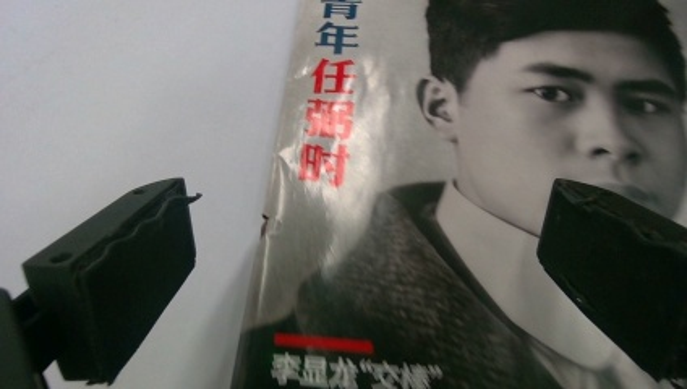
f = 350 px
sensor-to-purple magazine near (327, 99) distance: no purple magazine in this image
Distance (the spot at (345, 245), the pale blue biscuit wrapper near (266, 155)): not found
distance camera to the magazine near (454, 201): 127 mm
